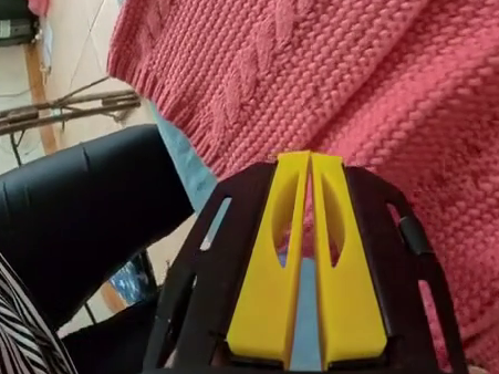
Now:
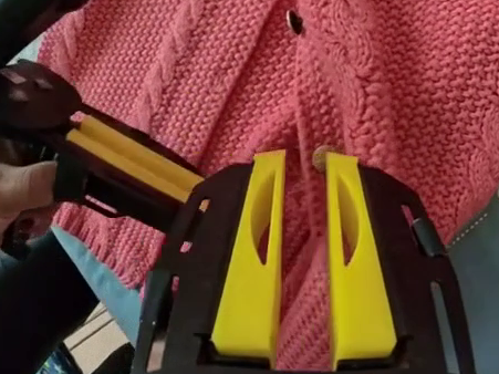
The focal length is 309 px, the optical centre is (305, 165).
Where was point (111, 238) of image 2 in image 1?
[225, 140]
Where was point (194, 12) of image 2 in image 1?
out of view
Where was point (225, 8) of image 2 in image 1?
out of view
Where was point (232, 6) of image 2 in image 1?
out of view
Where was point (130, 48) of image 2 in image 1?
out of view
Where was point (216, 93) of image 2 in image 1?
out of view
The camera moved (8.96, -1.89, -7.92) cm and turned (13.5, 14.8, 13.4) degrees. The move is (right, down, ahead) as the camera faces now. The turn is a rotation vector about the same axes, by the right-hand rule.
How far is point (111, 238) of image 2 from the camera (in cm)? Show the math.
Same point in image 1: (225, 140)
Lens distortion: too large to triangulate
Depth: about 31.2 cm
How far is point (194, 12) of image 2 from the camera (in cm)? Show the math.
Same point in image 1: out of view, so can't triangulate
Depth: about 25.9 cm
